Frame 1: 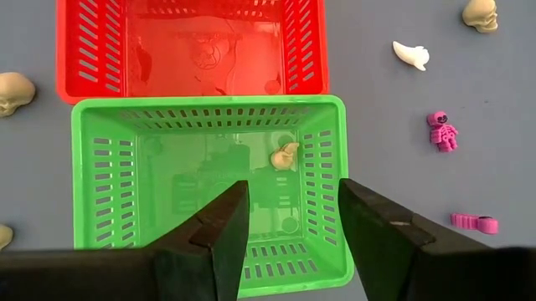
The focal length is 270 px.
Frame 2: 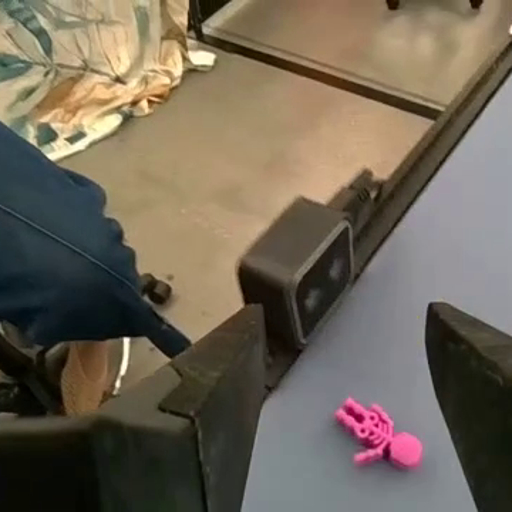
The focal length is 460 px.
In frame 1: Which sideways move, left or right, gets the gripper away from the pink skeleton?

left

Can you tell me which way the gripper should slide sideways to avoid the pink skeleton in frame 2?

left

